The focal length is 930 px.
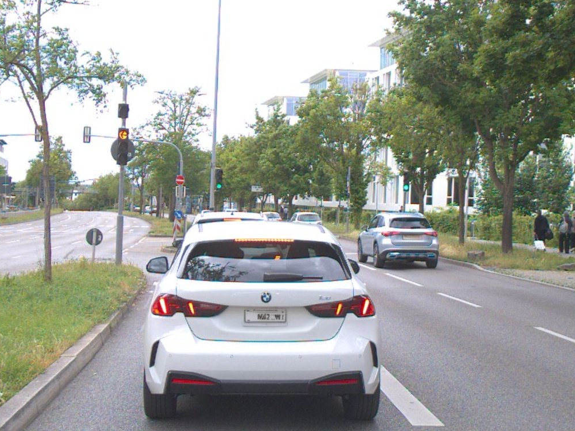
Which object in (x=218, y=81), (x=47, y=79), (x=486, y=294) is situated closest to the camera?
(x=47, y=79)

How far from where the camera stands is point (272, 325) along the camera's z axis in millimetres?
6575

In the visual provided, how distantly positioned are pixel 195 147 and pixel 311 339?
59.6 m

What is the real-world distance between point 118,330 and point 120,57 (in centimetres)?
539

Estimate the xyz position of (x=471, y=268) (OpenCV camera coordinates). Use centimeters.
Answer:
(546, 151, 2769)

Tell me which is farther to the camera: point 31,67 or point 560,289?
point 560,289

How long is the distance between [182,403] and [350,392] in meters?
1.28

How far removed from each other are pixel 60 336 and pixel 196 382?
12.5 feet

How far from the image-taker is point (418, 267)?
27919 mm

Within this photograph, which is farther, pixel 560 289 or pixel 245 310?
pixel 560 289

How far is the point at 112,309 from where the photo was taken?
1323cm

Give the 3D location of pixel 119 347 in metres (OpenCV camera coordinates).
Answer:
(-1.97, 1.47, 10.80)

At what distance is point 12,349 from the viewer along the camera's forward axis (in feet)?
29.3

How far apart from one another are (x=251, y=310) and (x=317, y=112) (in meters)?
57.3

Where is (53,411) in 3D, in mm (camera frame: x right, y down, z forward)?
(-1831, 1464, 7199)

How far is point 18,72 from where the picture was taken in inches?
598

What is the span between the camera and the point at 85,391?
8079 mm

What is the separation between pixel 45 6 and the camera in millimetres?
15905

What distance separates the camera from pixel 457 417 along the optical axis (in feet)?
23.8

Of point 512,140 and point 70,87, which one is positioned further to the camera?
point 512,140

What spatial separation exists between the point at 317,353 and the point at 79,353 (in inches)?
140

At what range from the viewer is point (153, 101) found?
77.8m

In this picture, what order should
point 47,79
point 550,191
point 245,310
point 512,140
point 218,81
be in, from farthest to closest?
1. point 550,191
2. point 218,81
3. point 512,140
4. point 47,79
5. point 245,310
